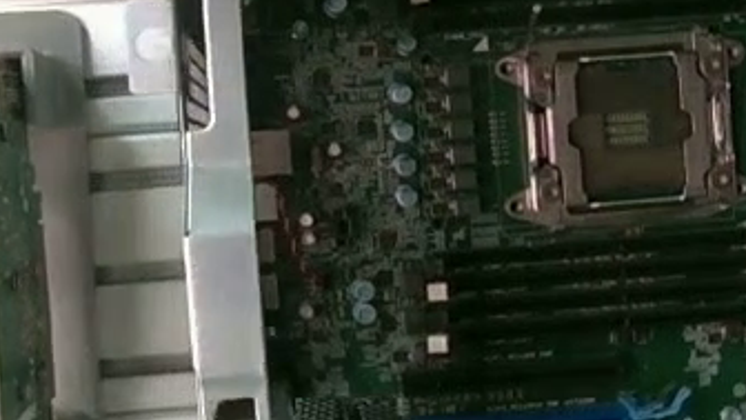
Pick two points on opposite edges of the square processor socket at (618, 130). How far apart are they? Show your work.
Actual span ≈ 8.4 cm
Edge pixels: (526, 136), (730, 123)
Span in the image = √((730 - 526)² + (136 - 123)²) = 204 px
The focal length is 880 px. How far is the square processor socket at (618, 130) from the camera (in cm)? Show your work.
Distance from the camera = focal length · actual span / span in the image = 880 · 8.4 / 204 = 36.2 cm
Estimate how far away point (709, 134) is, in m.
0.352
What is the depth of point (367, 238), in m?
0.355
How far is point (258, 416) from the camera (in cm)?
20.6
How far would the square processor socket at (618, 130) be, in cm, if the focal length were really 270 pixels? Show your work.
Distance from the camera = focal length · actual span / span in the image = 270 · 8.4 / 204 = 11.1 cm
